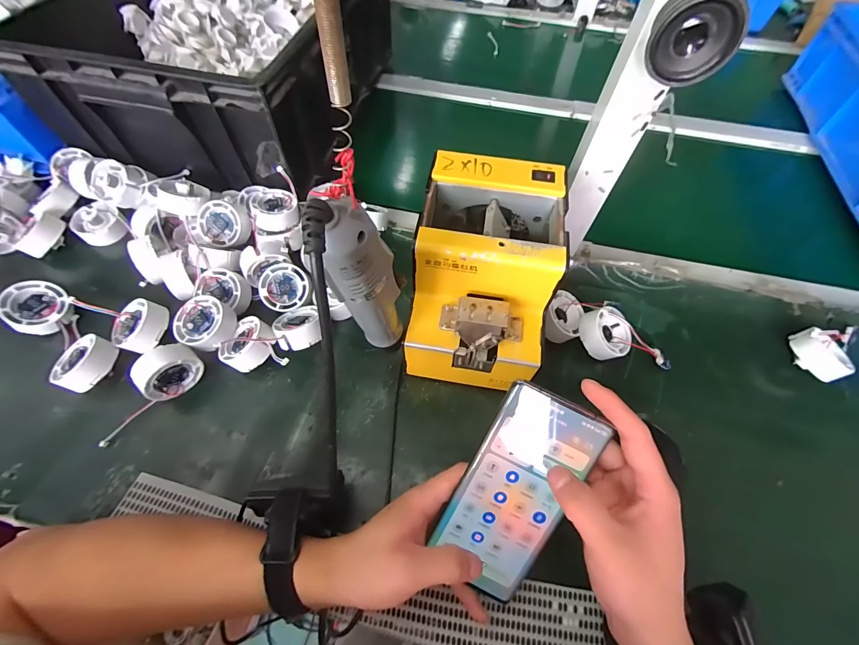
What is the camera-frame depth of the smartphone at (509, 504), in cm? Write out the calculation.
Edge pixels: (582, 409), (472, 584)
Physical span across the line of sight ≈ 14.9 cm
Span in the image = sqrt((582 - 472)^2 + (584 - 409)^2) = 207 px
Focal length ≈ 370 px
Depth = focal length * physical span / span in the image = 370 * 14.9 / 207 = 26.6 cm
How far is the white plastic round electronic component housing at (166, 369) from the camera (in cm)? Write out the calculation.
Edge pixels: (137, 389), (197, 355)
Physical span across the line of sight ≈ 6.9 cm
Span in the image = sqrt((197 - 137)^2 + (389 - 355)^2) = 69 px
Depth = focal length * physical span / span in the image = 370 * 6.9 / 69 = 37.0 cm
